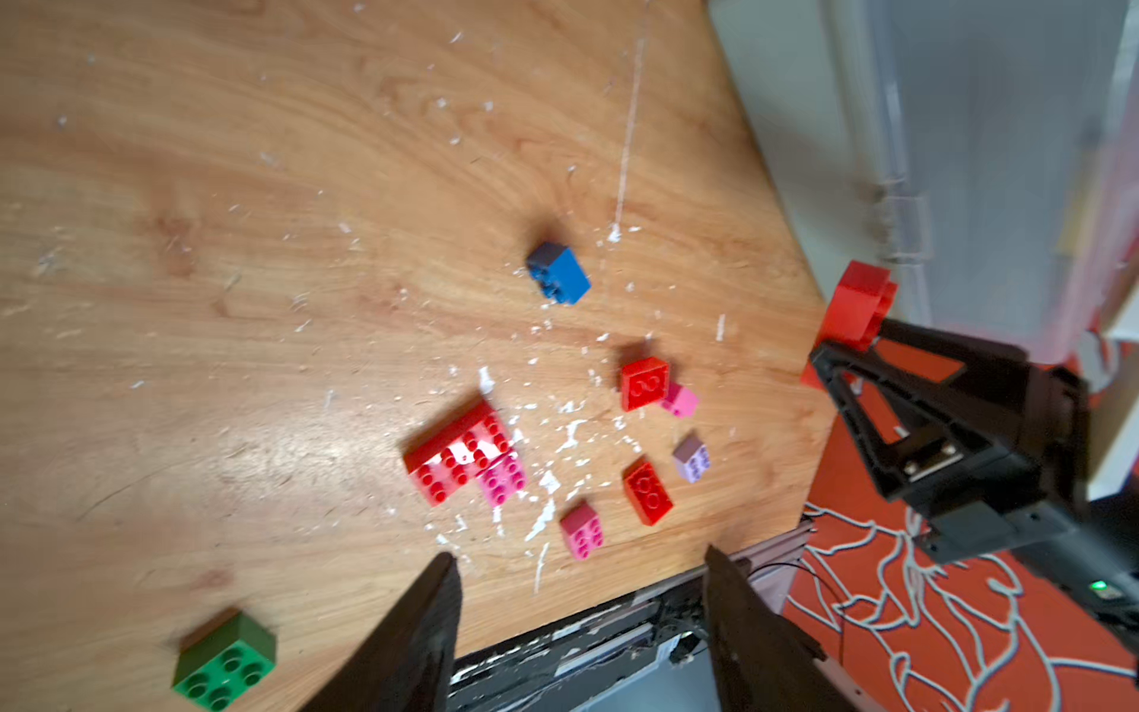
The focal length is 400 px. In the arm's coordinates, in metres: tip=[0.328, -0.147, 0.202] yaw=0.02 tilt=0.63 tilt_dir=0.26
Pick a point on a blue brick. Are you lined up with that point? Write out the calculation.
Blue brick: at (551, 263)
Where the gripper would land if lowered straight down: (397, 350)
Error right in the image ≈ 0.090 m
Error up in the image ≈ 0.043 m
Image right, in the arm's axes = (cos(yaw), sin(yaw)) = (cos(0.02), sin(0.02)) = (1.000, 0.020)
Image up, in the arm's axes = (-sin(yaw), cos(yaw)) = (-0.020, 1.000)
Move = error right × image right + error up × image up = 0.090 × (1.000, 0.020) + 0.043 × (-0.020, 1.000) = (0.089, 0.045) m
Target = tip + move = (0.328, -0.147) + (0.089, 0.045) = (0.417, -0.102) m
Distance to move = √(0.089² + 0.045²) = 0.100 m
Lined up (within 0.02 m)? 0.100 ≥ 0.02, so no
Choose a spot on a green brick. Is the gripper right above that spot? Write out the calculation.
Green brick: at (231, 658)
Where the gripper would land if lowered straight down: (397, 350)
Error right in the image ≈ -0.105 m
Error up in the image ≈ -0.135 m
Image right, in the arm's axes = (cos(yaw), sin(yaw)) = (cos(0.02), sin(0.02)) = (1.000, 0.020)
Image up, in the arm's axes = (-sin(yaw), cos(yaw)) = (-0.020, 1.000)
Move = error right × image right + error up × image up = -0.105 × (1.000, 0.020) + (-0.135) × (-0.020, 1.000) = (-0.102, -0.137) m
Target = tip + move = (0.328, -0.147) + (-0.102, -0.137) = (0.226, -0.284) m
Distance to move = √((-0.102)² + (-0.137)²) = 0.171 m
Lined up (within 0.02 m)? 0.171 ≥ 0.02, so no
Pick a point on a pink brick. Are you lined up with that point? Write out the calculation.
Pink brick: at (583, 535)
Where the gripper would land if lowered straight down: (397, 350)
Error right in the image ≈ 0.120 m
Error up in the image ≈ -0.177 m
Image right, in the arm's axes = (cos(yaw), sin(yaw)) = (cos(0.02), sin(0.02)) = (1.000, 0.020)
Image up, in the arm's axes = (-sin(yaw), cos(yaw)) = (-0.020, 1.000)
Move = error right × image right + error up × image up = 0.120 × (1.000, 0.020) + (-0.177) × (-0.020, 1.000) = (0.124, -0.175) m
Target = tip + move = (0.328, -0.147) + (0.124, -0.175) = (0.452, -0.322) m
Distance to move = √(0.124² + (-0.175)²) = 0.214 m
Lined up (within 0.02 m)? 0.214 ≥ 0.02, so no
